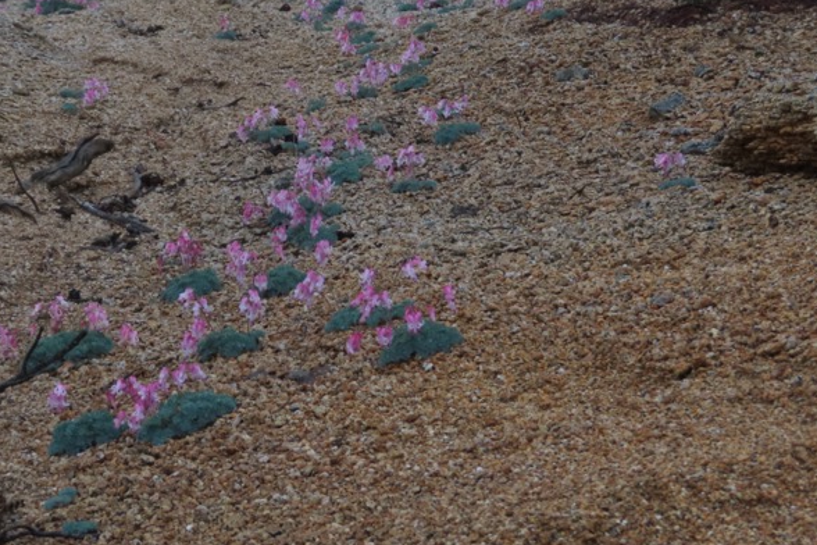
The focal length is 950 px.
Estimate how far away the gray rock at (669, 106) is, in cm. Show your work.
Edge pixels: (649, 115), (684, 97)
Real span ≈ 29.7 cm
Span in pixels = sqrt((684 - 649)^2 + (115 - 97)^2) = 39 px
Distance = focal length * real span / span in pixels = 950 * 29.7 / 39 = 723.5 cm
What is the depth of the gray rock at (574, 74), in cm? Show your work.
Edge pixels: (554, 76), (589, 71)
Real span ≈ 29.8 cm
Span in pixels = sqrt((589 - 554)^2 + (76 - 71)^2) = 35 px
Distance = focal length * real span / span in pixels = 950 * 29.8 / 35 = 808.9 cm
